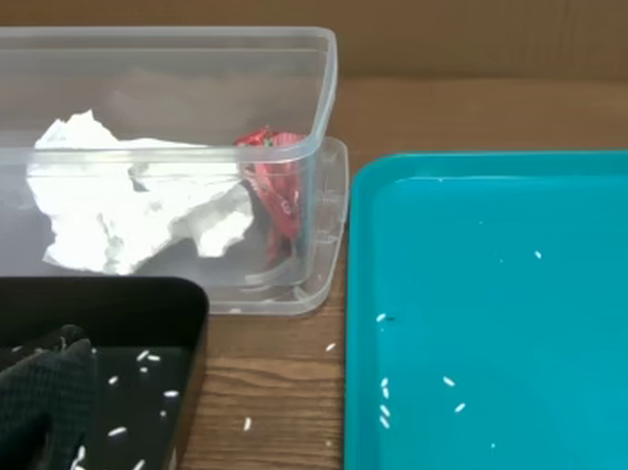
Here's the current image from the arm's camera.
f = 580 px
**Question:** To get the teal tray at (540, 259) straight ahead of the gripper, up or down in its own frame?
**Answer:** down

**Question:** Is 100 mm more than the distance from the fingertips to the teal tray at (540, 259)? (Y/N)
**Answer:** N

